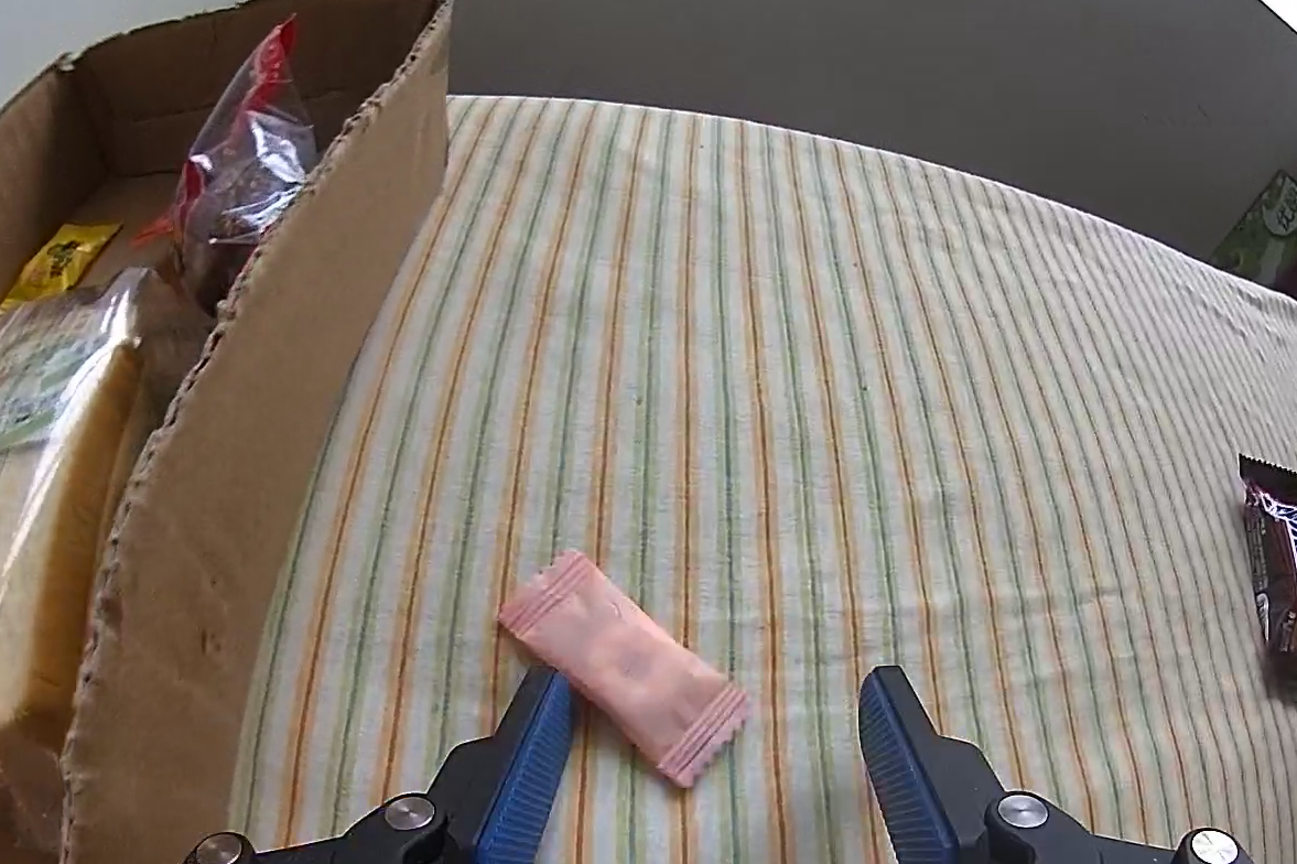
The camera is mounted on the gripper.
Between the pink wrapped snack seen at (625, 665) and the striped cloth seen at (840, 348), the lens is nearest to the pink wrapped snack.
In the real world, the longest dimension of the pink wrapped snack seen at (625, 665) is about 4.9 centimeters.
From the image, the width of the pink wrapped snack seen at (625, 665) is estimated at 2.0 centimeters.
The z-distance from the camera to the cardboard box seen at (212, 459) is 7.6 centimeters.
